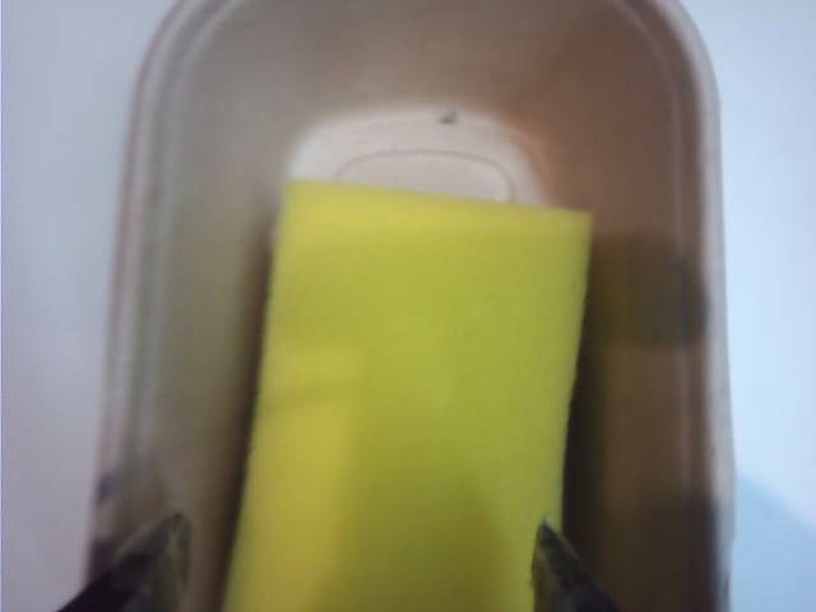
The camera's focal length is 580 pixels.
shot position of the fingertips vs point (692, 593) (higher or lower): Higher.
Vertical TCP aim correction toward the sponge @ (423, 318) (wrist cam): Up.
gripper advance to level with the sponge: 4 cm.
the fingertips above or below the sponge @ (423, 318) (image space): Below.
